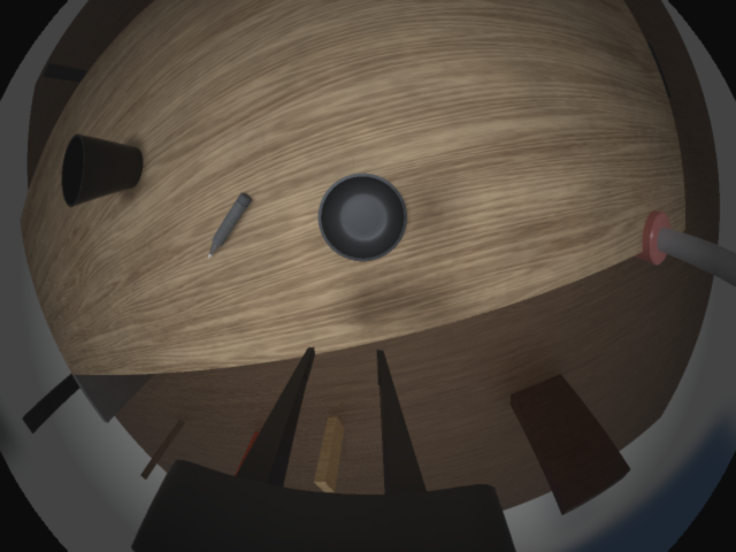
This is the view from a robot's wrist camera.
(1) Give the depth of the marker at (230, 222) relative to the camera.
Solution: 241 mm
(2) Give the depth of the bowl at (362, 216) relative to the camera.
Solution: 245 mm
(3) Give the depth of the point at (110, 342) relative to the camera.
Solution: 342 mm
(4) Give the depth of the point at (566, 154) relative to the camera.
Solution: 210 mm
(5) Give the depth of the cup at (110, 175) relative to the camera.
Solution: 177 mm
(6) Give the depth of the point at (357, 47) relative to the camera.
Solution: 190 mm
